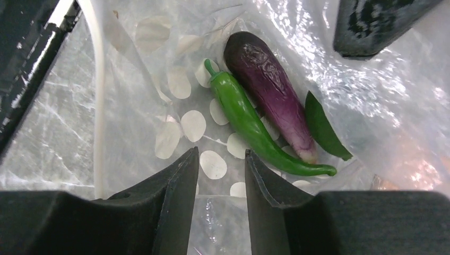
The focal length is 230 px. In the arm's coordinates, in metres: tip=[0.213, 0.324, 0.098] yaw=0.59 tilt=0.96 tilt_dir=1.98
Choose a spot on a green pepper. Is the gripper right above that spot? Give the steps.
Green pepper: at (241, 114)
Where the gripper would land: (201, 150)
Error right in the image ≈ 0.033 m
Error up in the image ≈ 0.035 m
Image right, in the arm's axes = (cos(yaw), sin(yaw)) = (cos(0.59), sin(0.59)) = (0.831, 0.556)
Image up, in the arm's axes = (-sin(yaw), cos(yaw)) = (-0.556, 0.831)
Move = error right × image right + error up × image up = 0.033 × (0.831, 0.556) + 0.035 × (-0.556, 0.831) = (0.008, 0.047) m
Goal = tip + move = (0.213, 0.324) + (0.008, 0.047) = (0.221, 0.371) m
Length of the move = √(0.008² + 0.047²) = 0.048 m
Lined up (within 0.02 m)? 0.048 ≥ 0.02, so no
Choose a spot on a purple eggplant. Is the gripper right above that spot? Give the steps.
Purple eggplant: at (255, 67)
Where the gripper would land: (201, 150)
Error right in the image ≈ 0.046 m
Error up in the image ≈ 0.080 m
Image right, in the arm's axes = (cos(yaw), sin(yaw)) = (cos(0.59), sin(0.59)) = (0.831, 0.556)
Image up, in the arm's axes = (-sin(yaw), cos(yaw)) = (-0.556, 0.831)
Move = error right × image right + error up × image up = 0.046 × (0.831, 0.556) + 0.080 × (-0.556, 0.831) = (-0.006, 0.092) m
Goal = tip + move = (0.213, 0.324) + (-0.006, 0.092) = (0.207, 0.416) m
Length of the move = √((-0.006)² + 0.092²) = 0.092 m
Lined up (within 0.02 m)? 0.092 ≥ 0.02, so no
